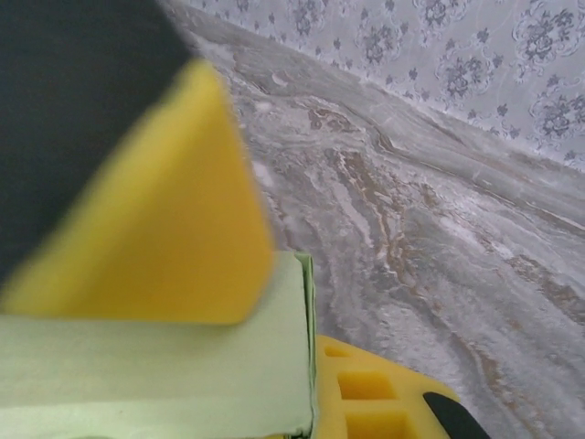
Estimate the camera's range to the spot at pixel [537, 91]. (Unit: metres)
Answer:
0.390 m
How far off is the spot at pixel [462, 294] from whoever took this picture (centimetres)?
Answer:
22.4 cm
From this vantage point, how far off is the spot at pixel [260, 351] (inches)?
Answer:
2.5 in
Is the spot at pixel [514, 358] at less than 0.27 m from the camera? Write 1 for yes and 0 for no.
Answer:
1
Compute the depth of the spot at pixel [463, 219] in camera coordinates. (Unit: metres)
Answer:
0.278 m
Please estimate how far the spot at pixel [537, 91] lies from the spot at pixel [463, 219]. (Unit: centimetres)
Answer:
22.6 cm
